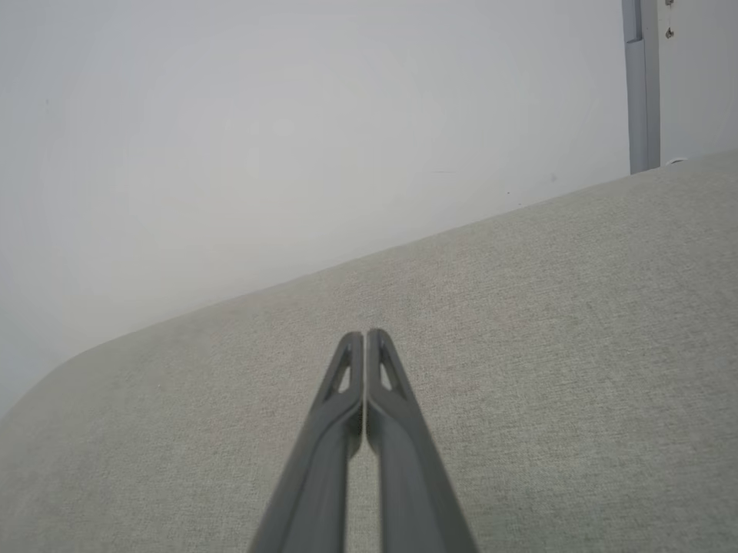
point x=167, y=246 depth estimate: 628 mm
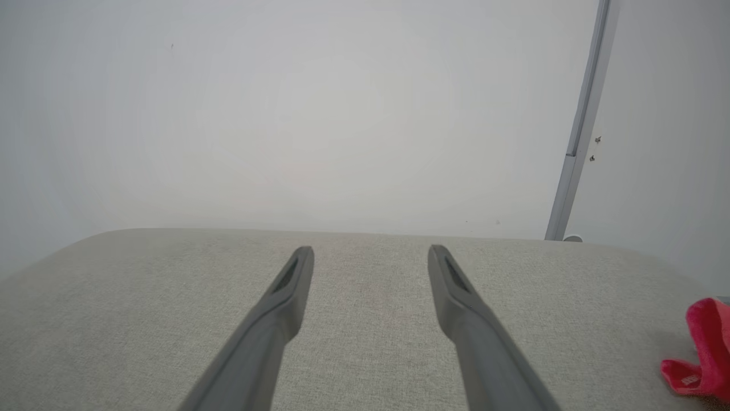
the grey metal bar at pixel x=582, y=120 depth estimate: 487 mm
